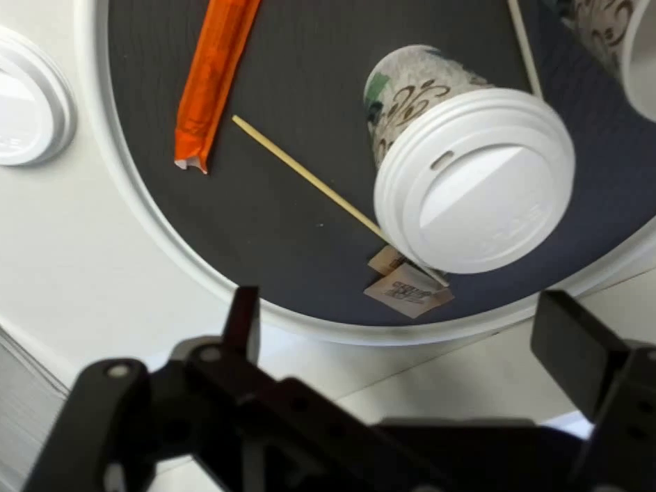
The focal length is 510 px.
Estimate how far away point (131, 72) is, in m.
0.300
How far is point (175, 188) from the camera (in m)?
0.351
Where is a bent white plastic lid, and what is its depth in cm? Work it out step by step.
Pixel: (477, 168)
Edge pixels: (391, 241), (563, 123)
Span in pixels = sqrt((563 - 391)**2 + (241 - 123)**2) = 209 px
Real span ~ 8.9 cm
Distance from the camera = focal length * real span / span in pixels = 510 * 8.9 / 209 = 21.7 cm
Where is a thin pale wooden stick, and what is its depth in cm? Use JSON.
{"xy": [245, 126], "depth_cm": 32.3}
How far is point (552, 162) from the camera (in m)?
0.218
